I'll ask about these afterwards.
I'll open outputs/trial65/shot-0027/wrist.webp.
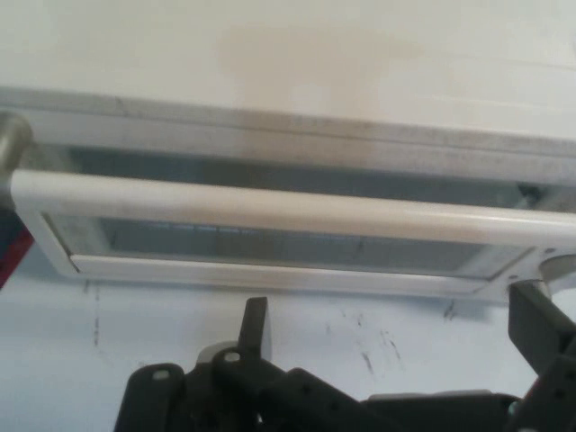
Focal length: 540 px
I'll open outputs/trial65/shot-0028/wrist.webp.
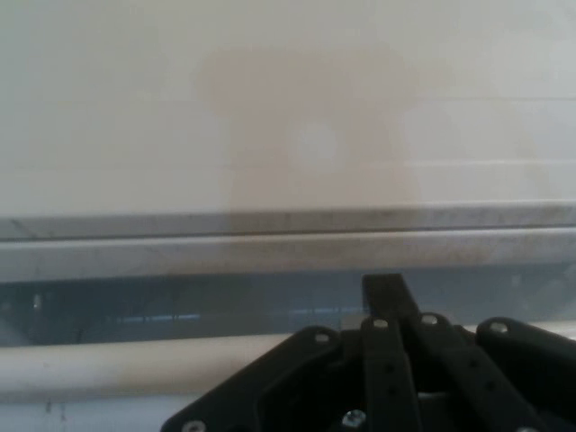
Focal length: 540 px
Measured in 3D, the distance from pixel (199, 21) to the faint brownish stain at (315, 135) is 0.081 metres.
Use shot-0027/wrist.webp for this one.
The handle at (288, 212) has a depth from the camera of 0.295 metres.
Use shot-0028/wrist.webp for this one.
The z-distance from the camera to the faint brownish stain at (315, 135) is 0.227 metres.
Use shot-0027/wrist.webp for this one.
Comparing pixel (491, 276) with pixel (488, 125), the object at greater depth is pixel (491, 276).
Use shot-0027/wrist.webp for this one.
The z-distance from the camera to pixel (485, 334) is 0.579 metres.
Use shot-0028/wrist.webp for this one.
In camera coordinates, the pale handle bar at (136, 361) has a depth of 0.187 metres.
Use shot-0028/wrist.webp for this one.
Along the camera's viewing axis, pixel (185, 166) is 0.214 metres out.
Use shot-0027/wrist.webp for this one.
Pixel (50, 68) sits 0.295 metres from the camera.
